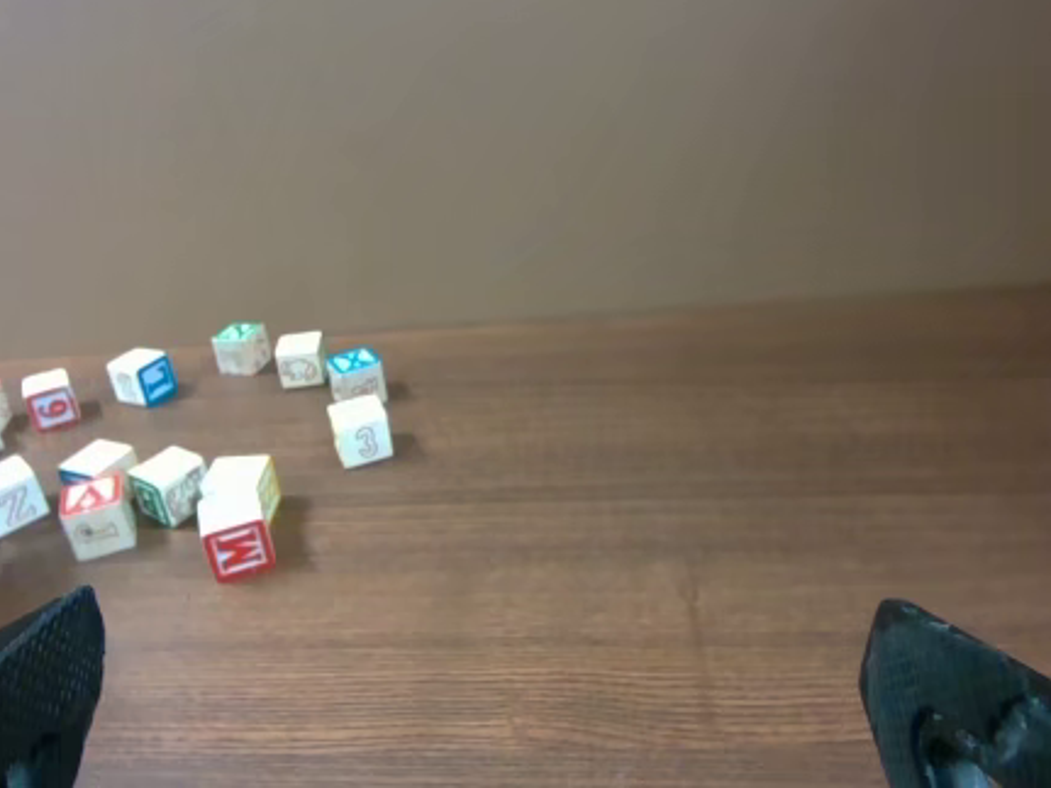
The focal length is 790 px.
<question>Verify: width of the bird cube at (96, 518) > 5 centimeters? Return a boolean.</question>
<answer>False</answer>
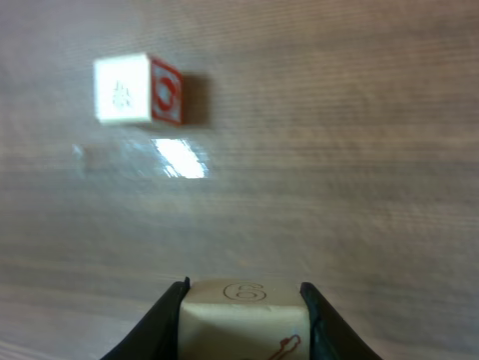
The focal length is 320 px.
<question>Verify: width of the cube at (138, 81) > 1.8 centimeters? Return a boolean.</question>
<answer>True</answer>
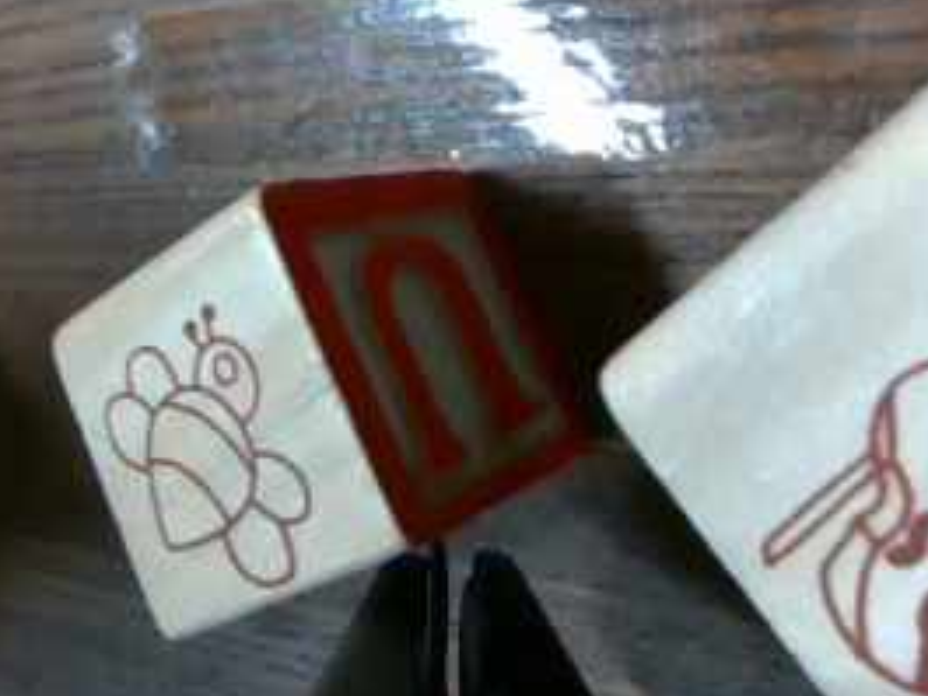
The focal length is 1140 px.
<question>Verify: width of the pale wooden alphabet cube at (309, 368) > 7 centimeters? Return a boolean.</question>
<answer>False</answer>
